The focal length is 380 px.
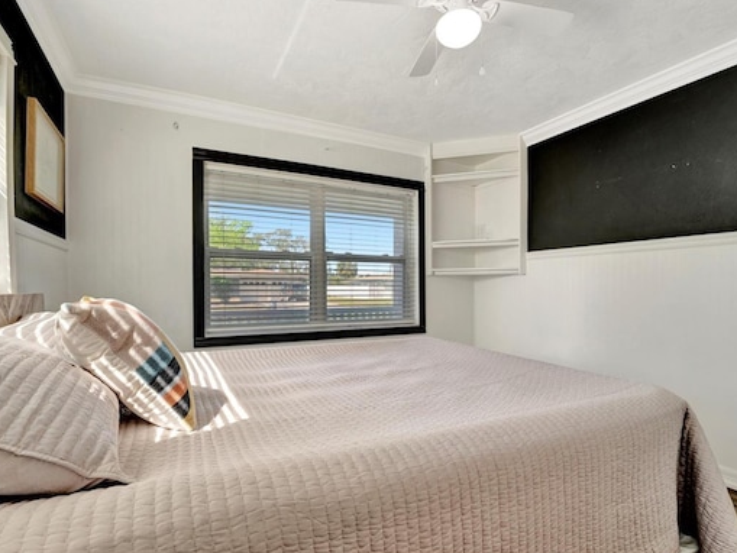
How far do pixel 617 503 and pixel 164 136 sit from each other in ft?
10.1

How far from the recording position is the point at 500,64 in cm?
228

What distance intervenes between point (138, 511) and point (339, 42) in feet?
7.23

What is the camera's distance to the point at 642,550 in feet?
3.46

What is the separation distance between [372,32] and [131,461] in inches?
82.3

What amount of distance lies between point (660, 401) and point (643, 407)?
110mm

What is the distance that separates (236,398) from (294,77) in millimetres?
2015

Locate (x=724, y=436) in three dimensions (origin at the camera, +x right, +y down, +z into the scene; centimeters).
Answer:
(200, 90, 217)

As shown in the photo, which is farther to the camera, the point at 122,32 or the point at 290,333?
the point at 290,333

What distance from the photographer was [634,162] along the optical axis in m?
2.63

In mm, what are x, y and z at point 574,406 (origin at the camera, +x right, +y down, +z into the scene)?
(588, 370, 1101)

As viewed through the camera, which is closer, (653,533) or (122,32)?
(653,533)

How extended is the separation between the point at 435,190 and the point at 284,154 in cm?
148

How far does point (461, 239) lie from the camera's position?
379 cm

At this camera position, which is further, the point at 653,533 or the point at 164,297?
the point at 164,297

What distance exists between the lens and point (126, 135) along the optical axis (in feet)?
8.34

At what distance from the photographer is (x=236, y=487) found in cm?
66

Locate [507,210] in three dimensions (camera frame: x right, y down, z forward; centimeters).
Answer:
(129, -61, 355)

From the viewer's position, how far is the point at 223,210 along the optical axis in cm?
287

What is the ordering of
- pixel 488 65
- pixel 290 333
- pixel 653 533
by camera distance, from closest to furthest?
1. pixel 653 533
2. pixel 488 65
3. pixel 290 333

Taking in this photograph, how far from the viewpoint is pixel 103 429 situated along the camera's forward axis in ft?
2.43

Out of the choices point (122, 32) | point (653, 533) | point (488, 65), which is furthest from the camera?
point (488, 65)

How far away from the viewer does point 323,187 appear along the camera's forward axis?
128 inches
